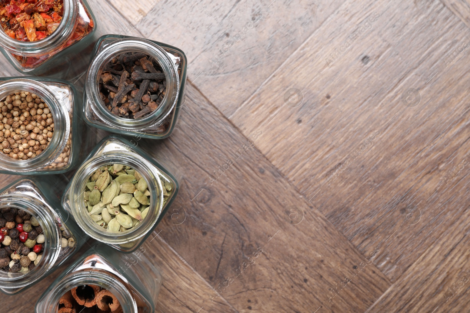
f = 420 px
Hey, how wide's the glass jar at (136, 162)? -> 0.052 meters
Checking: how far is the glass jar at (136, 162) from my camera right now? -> 0.213 meters
